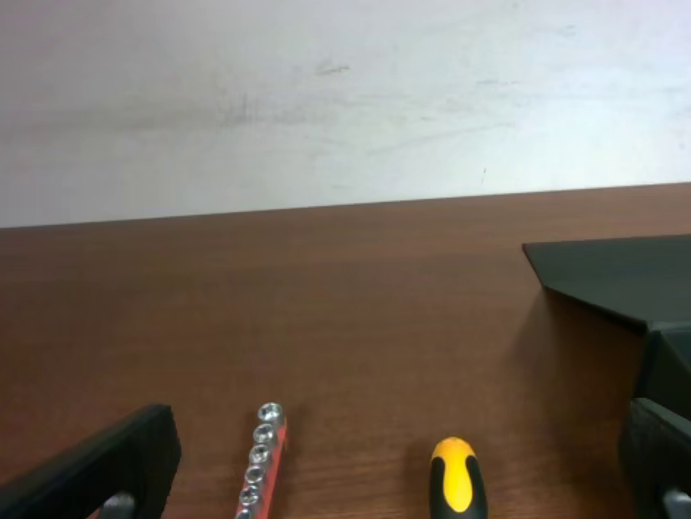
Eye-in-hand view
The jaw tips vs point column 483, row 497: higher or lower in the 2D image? Higher
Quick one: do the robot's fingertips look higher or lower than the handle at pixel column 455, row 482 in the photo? Higher
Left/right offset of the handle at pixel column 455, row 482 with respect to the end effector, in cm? Right: 3 cm
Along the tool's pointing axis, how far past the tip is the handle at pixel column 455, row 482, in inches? 4 in
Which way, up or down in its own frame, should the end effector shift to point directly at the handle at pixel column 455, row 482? Down
